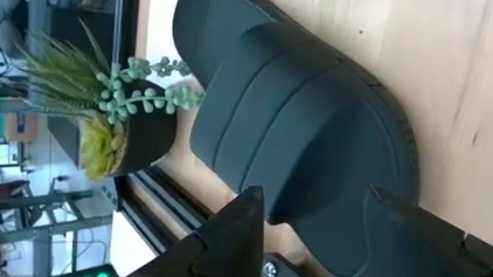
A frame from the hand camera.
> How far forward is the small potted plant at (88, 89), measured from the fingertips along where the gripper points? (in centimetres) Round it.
24 cm.
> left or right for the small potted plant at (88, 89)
Left.
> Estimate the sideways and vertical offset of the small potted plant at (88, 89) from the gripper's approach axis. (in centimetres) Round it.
Left 18 cm and down 2 cm.
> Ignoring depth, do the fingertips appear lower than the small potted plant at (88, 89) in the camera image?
Yes.
